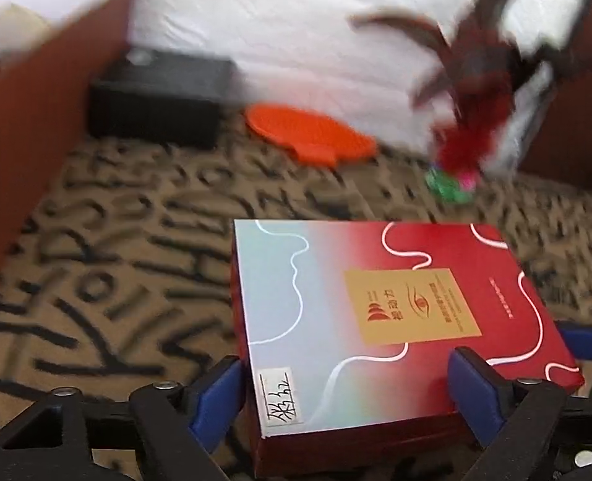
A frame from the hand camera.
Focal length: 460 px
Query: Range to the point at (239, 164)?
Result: 0.334 m.
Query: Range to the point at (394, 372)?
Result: 0.153 m.
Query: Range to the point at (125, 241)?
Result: 0.255 m.
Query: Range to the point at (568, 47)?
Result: 0.355 m.
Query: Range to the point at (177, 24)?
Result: 0.367 m.
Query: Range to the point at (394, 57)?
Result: 0.387 m.
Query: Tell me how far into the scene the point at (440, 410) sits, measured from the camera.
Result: 0.142 m.
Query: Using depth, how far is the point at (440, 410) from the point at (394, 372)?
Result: 0.021 m.
